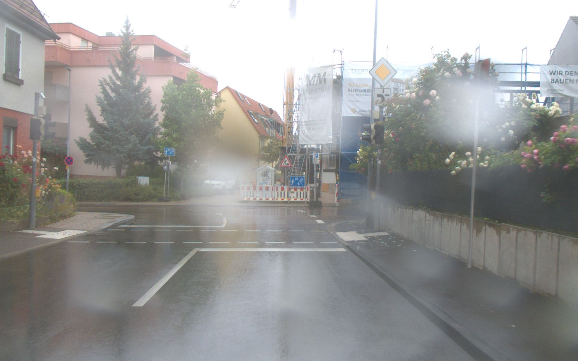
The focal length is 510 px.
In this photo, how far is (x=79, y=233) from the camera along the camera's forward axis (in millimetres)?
14197

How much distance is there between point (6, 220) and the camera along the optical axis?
13.2 metres

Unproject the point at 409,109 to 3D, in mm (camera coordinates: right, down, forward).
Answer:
(2696, -1515, 11390)

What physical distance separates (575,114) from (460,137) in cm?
228

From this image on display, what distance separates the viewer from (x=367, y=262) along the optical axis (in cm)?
977

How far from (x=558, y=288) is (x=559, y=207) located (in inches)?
36.7

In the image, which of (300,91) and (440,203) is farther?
(300,91)

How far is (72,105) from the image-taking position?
41.1m

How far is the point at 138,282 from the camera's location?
766 centimetres

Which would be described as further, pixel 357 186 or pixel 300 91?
pixel 300 91

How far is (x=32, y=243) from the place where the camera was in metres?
11.9

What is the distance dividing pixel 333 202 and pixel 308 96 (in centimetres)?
653

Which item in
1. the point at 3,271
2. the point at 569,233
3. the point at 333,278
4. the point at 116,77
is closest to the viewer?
the point at 569,233

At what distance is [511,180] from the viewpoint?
294 inches

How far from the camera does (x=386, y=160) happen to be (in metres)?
16.4

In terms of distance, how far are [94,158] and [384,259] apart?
28.9 metres

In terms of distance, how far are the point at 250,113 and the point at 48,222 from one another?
44307 mm

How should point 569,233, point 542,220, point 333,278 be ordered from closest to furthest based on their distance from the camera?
point 569,233
point 542,220
point 333,278

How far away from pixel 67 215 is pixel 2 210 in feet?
13.2

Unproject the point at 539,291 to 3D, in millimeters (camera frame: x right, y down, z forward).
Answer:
(3166, 1334, 6436)

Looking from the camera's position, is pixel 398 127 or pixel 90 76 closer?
pixel 398 127

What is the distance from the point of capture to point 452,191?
9.87 meters

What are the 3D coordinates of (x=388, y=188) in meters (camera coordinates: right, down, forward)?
(2.93, 0.22, 15.01)
